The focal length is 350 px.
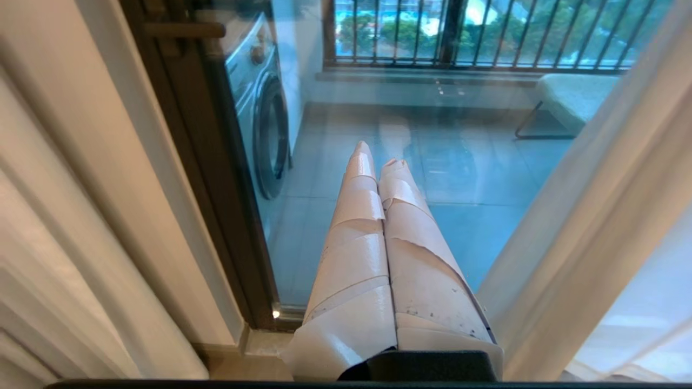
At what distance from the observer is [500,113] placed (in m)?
0.653

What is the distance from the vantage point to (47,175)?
0.552 meters

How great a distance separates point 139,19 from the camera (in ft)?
1.791

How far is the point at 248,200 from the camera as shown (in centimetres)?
83.8

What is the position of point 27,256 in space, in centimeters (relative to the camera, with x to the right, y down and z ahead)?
(-56.8, 9.6, 61.5)

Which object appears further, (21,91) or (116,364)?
(116,364)

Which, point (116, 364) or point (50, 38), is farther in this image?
point (116, 364)

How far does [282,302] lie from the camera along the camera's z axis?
3.890 ft

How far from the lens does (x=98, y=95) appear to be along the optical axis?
549 mm

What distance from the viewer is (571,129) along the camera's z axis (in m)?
0.667

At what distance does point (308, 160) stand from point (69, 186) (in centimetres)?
43.8

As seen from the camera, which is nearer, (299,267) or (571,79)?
(571,79)

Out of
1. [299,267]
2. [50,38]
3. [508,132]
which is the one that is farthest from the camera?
[299,267]

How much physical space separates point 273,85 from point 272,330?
2.876 ft

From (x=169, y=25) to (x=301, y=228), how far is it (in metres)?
0.555

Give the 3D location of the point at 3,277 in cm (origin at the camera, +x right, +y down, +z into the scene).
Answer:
(-67.9, 14.8, 68.6)

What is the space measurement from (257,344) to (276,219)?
0.535 m

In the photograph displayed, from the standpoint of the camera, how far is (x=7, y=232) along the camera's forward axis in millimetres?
574

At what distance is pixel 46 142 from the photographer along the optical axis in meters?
0.542

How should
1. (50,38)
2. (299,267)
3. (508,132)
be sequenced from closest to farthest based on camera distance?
(50,38) → (508,132) → (299,267)

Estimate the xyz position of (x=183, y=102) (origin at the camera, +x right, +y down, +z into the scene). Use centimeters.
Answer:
(-30.7, -18.6, 65.3)

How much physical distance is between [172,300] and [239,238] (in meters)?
0.259

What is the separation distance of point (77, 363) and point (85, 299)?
35.5 cm
